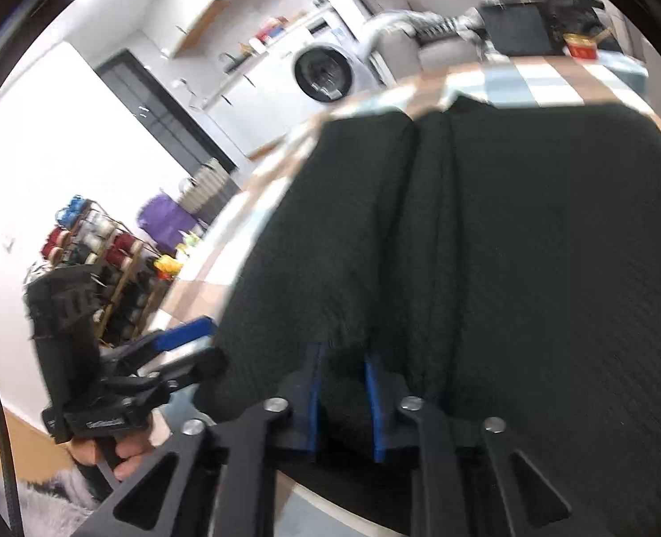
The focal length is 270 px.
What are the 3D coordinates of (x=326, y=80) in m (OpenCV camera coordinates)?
(-0.043, -1.595, 1.923)

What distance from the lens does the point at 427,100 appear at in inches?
15.27

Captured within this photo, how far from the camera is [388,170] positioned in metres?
0.22

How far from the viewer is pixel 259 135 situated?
2913 mm

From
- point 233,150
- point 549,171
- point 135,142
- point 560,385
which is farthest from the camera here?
point 233,150

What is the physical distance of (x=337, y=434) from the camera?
13.0 cm

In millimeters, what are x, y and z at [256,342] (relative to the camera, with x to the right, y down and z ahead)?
(-54, 54, 190)

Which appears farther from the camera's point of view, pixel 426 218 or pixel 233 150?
pixel 233 150

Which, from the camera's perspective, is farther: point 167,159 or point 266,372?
point 167,159

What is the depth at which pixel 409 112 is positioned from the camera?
1.265ft

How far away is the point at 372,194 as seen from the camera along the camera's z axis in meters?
0.21

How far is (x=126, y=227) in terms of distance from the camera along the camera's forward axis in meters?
1.53

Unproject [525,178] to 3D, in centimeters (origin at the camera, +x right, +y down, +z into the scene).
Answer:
(14.5, -7.1, 16.1)

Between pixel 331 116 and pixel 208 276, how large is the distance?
485mm

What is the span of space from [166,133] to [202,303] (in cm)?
333.9

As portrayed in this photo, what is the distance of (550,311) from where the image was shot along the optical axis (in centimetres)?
11.2

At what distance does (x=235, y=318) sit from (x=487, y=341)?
7.28 inches

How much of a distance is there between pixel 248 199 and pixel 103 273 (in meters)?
1.56

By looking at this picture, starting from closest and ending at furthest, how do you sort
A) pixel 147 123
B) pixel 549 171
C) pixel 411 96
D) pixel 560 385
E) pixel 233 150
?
pixel 560 385
pixel 549 171
pixel 411 96
pixel 147 123
pixel 233 150

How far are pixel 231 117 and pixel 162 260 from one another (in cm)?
258.7

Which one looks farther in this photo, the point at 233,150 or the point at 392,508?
the point at 233,150

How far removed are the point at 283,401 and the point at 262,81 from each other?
2.92 metres

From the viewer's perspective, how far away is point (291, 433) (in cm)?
6.9
